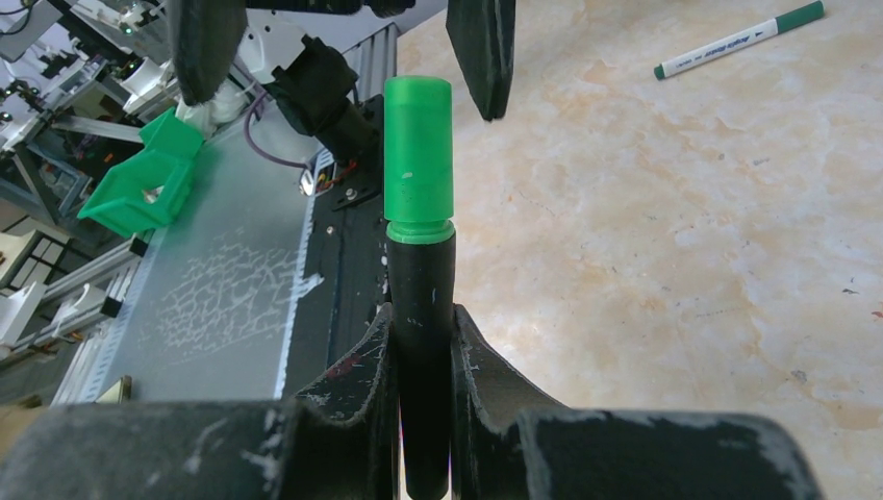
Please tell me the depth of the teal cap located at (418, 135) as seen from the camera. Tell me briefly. Depth: 9.3 cm.
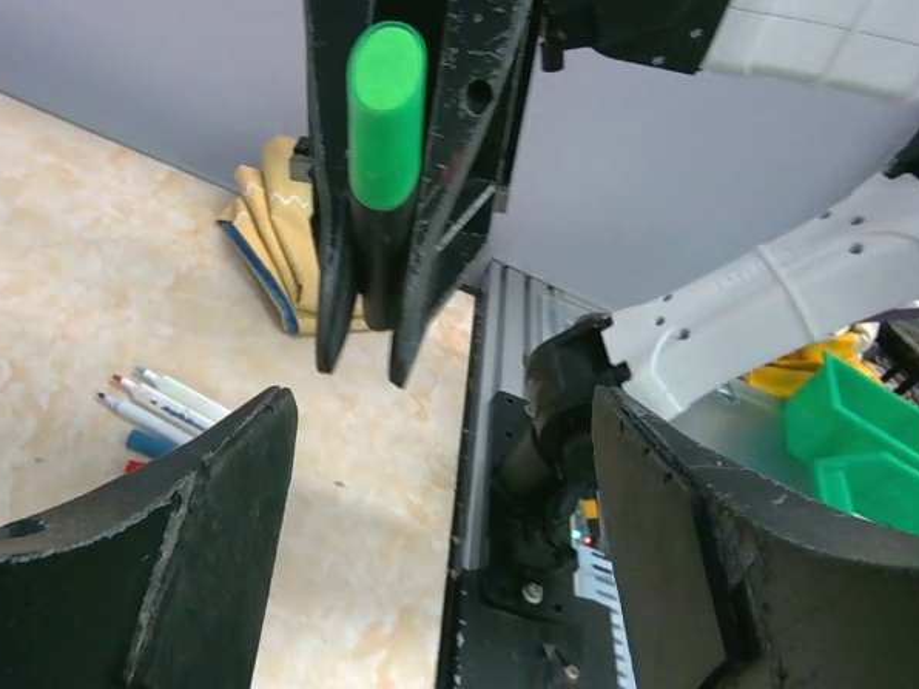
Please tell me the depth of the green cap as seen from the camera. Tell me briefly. Depth: 13.7 cm.
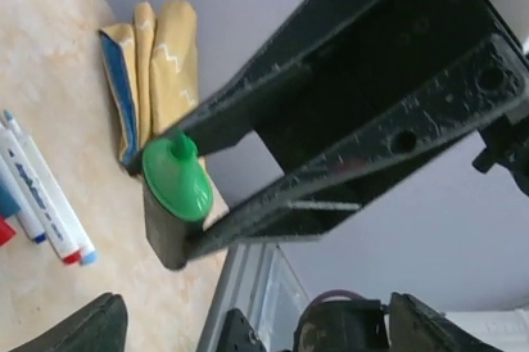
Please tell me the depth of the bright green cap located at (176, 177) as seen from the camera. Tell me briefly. Depth: 15.3 cm.
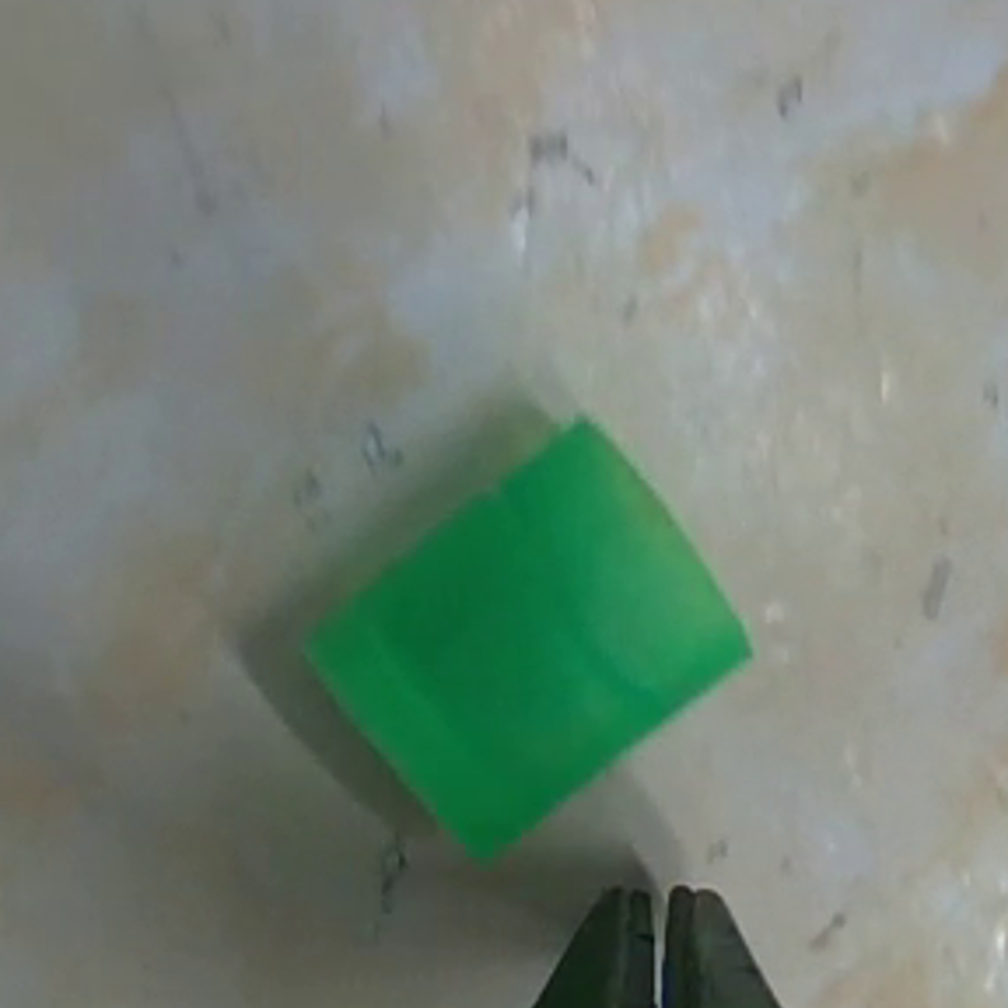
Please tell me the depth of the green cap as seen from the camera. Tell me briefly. Depth: 12.7 cm.
